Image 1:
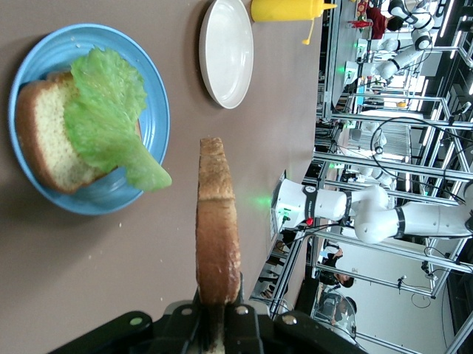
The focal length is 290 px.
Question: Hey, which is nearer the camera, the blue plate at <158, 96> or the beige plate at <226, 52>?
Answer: the blue plate

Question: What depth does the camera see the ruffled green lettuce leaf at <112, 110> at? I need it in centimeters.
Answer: 27.7 cm

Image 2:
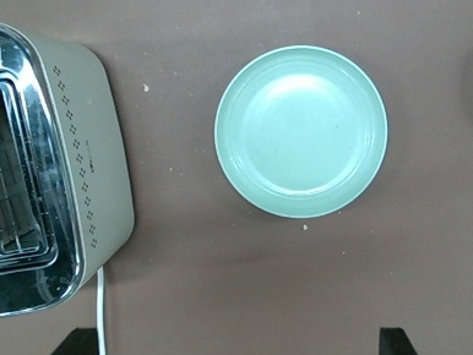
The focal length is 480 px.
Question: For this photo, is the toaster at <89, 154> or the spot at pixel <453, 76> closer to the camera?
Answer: the toaster at <89, 154>

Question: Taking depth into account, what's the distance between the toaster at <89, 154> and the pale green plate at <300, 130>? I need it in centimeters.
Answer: 23.8 cm

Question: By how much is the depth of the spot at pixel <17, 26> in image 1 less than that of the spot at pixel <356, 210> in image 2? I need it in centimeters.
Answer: 33.2 cm

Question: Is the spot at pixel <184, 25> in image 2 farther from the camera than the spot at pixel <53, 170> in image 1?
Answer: yes

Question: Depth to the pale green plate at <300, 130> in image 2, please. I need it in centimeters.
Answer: 55.7 cm

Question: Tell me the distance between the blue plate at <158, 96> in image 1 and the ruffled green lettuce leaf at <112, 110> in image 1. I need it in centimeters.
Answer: 11.5 cm

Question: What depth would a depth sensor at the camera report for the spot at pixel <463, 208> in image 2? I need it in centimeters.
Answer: 56.4 cm

